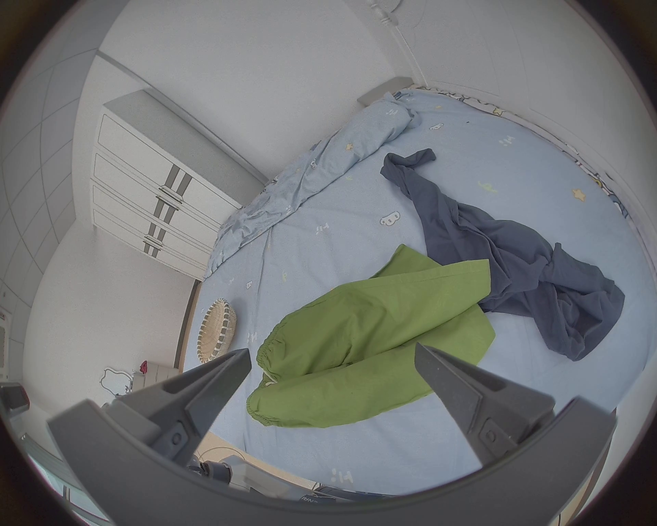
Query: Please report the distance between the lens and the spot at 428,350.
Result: about 7.6 centimetres
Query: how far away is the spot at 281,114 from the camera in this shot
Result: about 119.0 centimetres
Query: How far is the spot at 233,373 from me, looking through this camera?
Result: about 7.0 centimetres
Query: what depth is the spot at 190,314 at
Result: about 278.3 centimetres
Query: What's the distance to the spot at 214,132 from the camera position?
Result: about 119.8 centimetres
